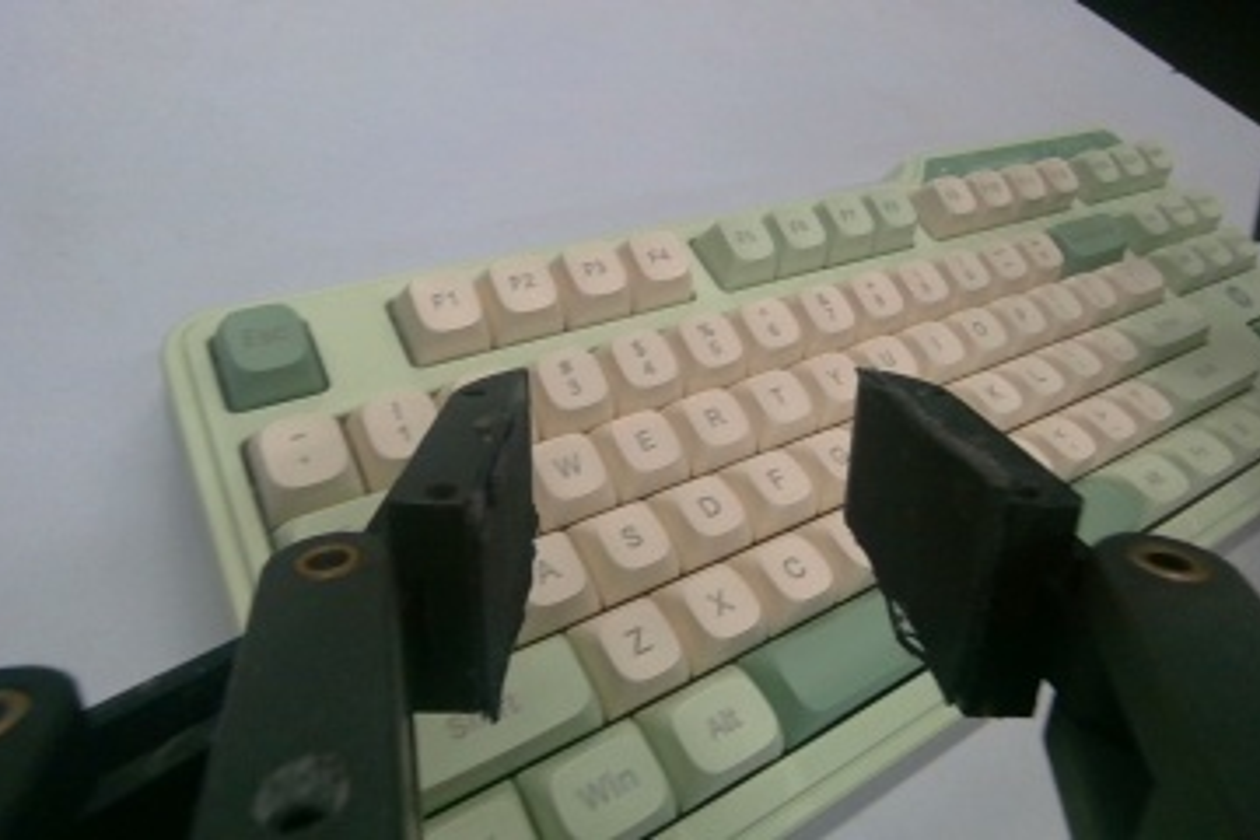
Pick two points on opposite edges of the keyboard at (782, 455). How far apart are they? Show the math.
Physical size ≈ 14.0 cm
Endpoints: (730, 216), (855, 790)
Apparent size = sqrt((855 - 730)^2 + (790 - 216)^2) = 587 px
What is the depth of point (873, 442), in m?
0.102
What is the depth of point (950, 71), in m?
0.396
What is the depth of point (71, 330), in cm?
18.7
